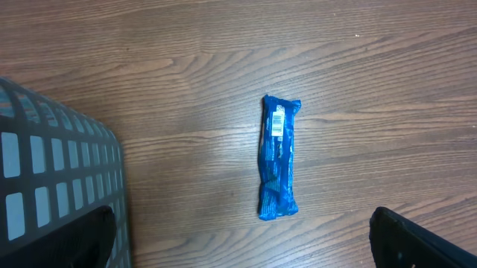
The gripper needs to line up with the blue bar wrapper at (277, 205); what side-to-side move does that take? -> Right by 5.8 centimetres.
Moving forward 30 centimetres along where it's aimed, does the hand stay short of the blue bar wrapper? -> No.
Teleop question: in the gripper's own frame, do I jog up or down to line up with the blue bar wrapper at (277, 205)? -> Down.
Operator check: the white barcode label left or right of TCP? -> Right.
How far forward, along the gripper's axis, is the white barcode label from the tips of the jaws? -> Approximately 27.4 centimetres.
